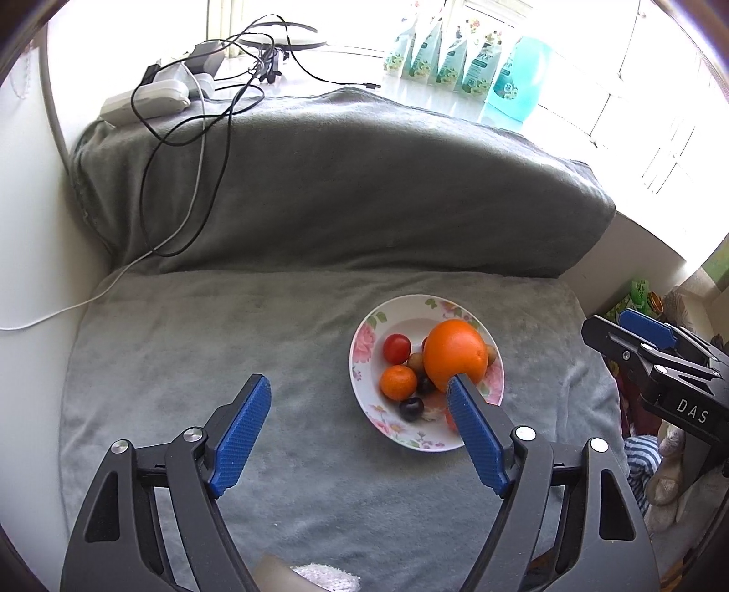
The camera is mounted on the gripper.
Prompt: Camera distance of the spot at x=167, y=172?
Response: The spot at x=167, y=172 sits about 9 inches away.

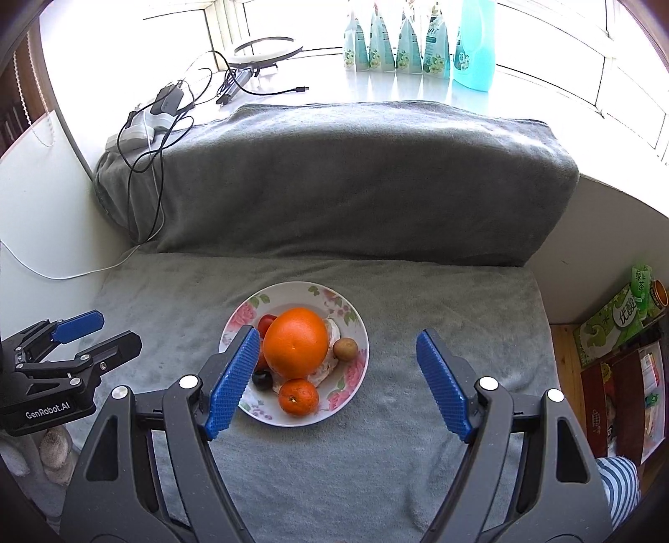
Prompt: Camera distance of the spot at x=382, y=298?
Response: The spot at x=382, y=298 sits about 13 inches away.

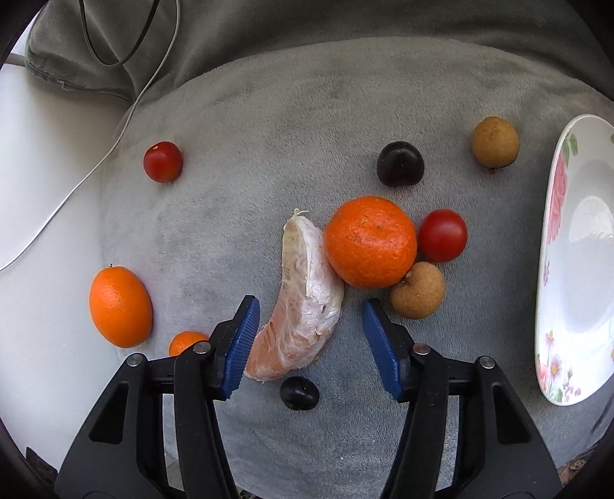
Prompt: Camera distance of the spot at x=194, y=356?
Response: The spot at x=194, y=356 sits about 3 inches away.

